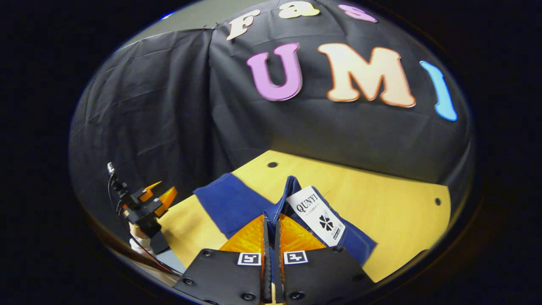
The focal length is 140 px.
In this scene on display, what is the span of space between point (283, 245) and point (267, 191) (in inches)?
18.82

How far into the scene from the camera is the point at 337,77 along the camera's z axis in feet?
1.364

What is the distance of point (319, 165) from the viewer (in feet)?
2.187

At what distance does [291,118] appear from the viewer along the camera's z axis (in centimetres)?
65.1

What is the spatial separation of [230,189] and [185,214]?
231mm

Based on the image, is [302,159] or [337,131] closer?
[337,131]

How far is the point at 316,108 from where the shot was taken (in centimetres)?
54.5

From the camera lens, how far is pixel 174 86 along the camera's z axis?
2.292ft

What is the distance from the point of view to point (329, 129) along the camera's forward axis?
0.554m

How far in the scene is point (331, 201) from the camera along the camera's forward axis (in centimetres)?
43.6

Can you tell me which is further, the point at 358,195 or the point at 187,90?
the point at 187,90

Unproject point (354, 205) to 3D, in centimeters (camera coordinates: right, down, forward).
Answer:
(29.4, 19.7, 39.0)

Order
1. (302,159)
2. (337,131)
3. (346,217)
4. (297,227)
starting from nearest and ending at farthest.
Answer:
(297,227), (346,217), (337,131), (302,159)

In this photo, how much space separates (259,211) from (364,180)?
46.1 centimetres

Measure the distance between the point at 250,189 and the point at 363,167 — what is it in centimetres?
51.7

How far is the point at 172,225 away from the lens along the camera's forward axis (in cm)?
35.3

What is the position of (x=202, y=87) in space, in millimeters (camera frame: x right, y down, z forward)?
(-575, -657, 909)

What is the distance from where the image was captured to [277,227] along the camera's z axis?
4.08 inches

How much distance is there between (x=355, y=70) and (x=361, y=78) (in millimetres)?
41

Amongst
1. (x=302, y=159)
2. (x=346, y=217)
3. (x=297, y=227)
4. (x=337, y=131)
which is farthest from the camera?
(x=302, y=159)

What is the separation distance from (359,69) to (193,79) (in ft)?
3.701

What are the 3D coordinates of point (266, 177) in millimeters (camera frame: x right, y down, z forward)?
(-20, 114, 643)
